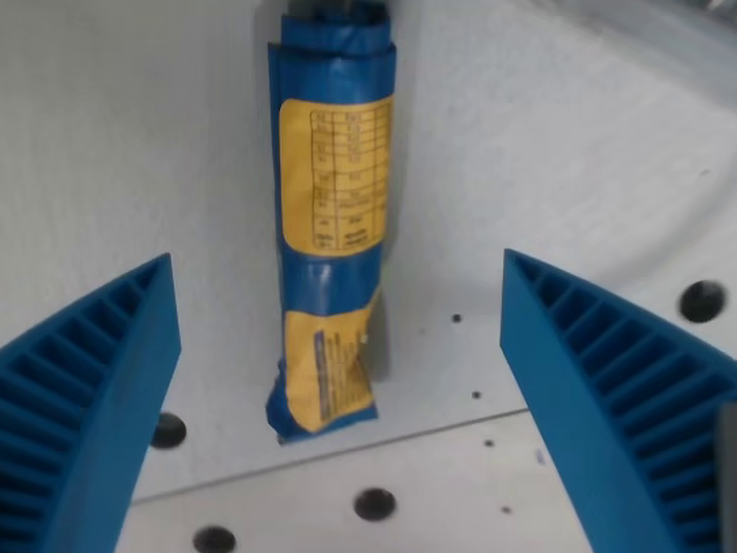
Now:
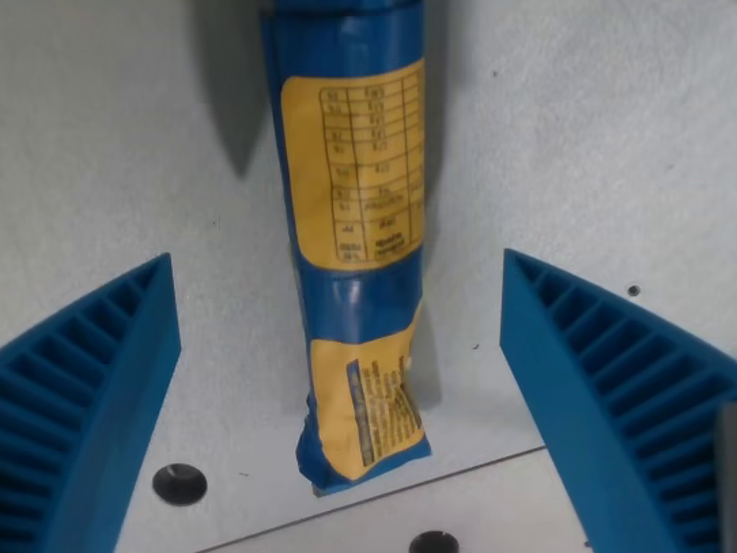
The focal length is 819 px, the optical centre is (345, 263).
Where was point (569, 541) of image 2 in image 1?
[490, 507]
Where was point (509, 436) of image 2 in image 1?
[445, 410]
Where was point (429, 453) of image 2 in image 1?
[376, 416]
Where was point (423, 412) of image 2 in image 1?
[374, 382]
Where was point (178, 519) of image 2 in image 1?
[159, 461]
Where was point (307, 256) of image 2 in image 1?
[289, 242]
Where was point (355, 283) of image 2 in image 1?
[326, 266]
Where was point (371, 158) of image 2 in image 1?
[347, 168]
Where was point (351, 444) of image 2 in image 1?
[312, 401]
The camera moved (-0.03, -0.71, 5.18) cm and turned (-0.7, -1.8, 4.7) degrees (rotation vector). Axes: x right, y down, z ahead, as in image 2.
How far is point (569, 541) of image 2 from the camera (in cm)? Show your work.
Same point in image 1: (490, 507)
Lens distortion: small
Without the rotation = (490, 507) rotated by (0.7, 1.8, -4.7) degrees = (535, 484)
Parallax in y = 484 − 541 = -57 px
Pixels from centre = 484 − 263 = 221 px
Depth = (focal length × move down − pixels from centre × move ahead) ÷ parallax = (819 × (-0.71) − 221 × 5.18) ÷ (-57) = (-581.49 − 1144.78) ÷ (-57) = -1726.27 ÷ (-57) = 30.3 cm
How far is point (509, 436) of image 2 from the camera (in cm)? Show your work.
Same point in image 1: (445, 410)
Lens distortion: small
Without the rotation = (445, 410) rotated by (0.7, 1.8, -4.7) degrees = (482, 391)
Parallax in y = 391 − 436 = -45 px
Pixels from centre = 391 − 263 = 128 px
Depth = (focal length × move down − pixels from centre × move ahead) ÷ parallax = (819 × (-0.71) − 128 × 5.18) ÷ (-45) = (-581.49 − 663.04) ÷ (-45) = -1244.53 ÷ (-45) = 27.7 cm
